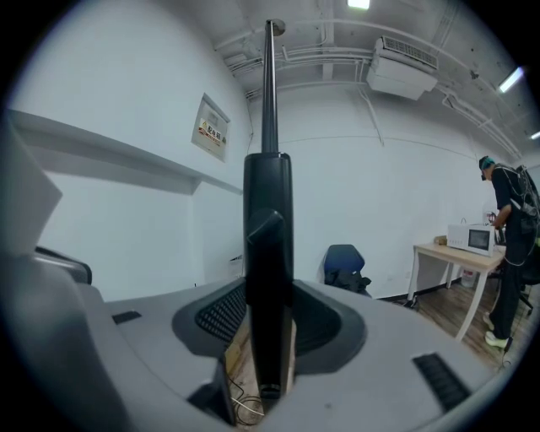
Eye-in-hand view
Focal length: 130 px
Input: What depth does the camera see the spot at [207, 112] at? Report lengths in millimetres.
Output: 926
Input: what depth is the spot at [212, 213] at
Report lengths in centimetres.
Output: 112.0
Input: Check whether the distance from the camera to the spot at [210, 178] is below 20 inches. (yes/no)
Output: no
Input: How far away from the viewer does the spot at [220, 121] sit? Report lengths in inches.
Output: 44.0
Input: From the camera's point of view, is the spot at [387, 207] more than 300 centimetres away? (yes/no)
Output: no
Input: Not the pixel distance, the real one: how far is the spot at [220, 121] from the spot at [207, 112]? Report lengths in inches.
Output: 8.0
